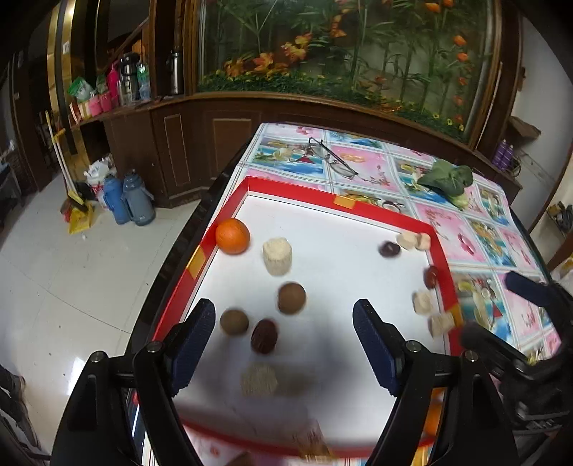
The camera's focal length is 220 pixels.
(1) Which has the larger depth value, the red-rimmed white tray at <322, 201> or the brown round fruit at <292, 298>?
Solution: the red-rimmed white tray
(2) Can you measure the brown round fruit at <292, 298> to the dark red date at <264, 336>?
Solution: 1.4 inches
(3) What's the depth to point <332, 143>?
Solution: 16.2 inches
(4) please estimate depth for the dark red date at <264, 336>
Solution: 5.5 inches
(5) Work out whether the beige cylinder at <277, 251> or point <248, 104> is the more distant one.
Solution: point <248, 104>
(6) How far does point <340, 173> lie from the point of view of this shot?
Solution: 13.8 inches
